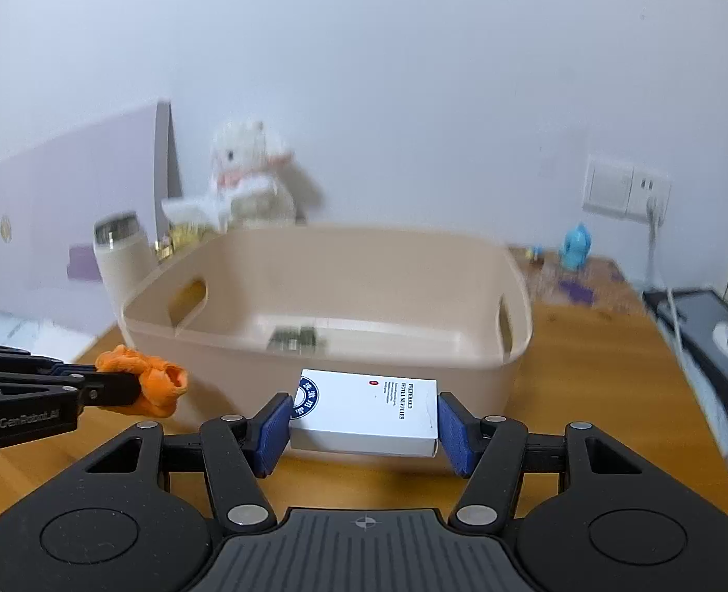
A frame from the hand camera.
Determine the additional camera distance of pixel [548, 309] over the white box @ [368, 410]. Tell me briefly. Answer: About 0.321 m.
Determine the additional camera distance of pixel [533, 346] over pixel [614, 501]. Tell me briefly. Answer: About 0.340 m.
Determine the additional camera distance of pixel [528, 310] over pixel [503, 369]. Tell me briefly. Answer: About 0.042 m.
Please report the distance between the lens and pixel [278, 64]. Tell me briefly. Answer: The camera is 0.573 m from pixel [278, 64].
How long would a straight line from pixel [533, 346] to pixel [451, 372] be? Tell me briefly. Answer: That's roughly 0.242 m.
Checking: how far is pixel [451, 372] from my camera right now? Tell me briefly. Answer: 0.194 m from the camera.
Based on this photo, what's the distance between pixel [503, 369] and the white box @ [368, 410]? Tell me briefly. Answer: It comes to 0.096 m.
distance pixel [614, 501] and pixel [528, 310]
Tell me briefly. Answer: I'd say 0.197 m.
